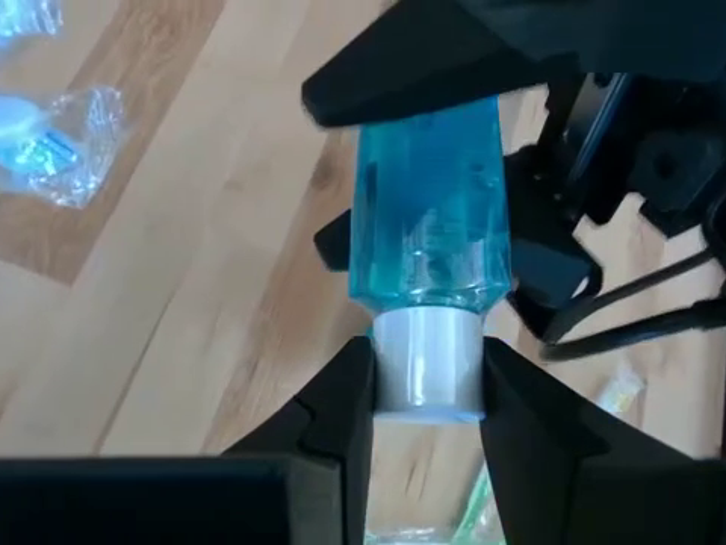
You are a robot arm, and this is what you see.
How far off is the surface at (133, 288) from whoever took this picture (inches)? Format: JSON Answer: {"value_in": 9.9}
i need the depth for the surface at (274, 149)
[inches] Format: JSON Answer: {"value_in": 11.6}
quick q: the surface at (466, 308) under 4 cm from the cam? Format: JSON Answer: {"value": false}
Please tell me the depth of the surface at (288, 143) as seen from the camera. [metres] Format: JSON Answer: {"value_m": 0.298}
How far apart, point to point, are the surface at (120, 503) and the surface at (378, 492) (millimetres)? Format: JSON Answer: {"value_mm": 269}
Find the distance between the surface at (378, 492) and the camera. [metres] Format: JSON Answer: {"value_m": 0.280}
